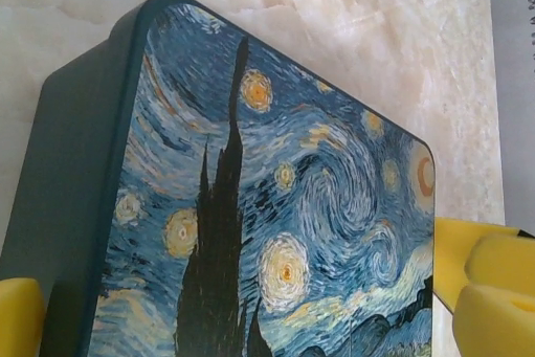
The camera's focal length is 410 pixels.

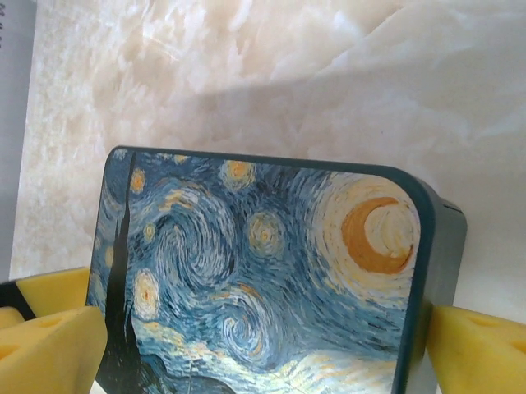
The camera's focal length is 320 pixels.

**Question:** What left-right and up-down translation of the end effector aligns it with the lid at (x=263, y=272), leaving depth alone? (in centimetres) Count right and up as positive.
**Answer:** [+0.0, +0.5]

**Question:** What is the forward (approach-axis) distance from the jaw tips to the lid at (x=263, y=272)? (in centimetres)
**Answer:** 1.7

